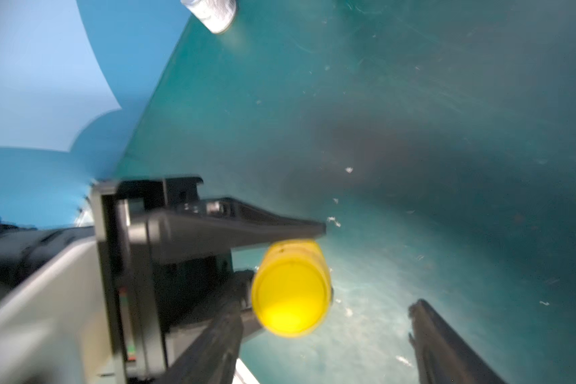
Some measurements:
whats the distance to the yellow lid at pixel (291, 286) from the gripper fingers 2.0 centimetres.
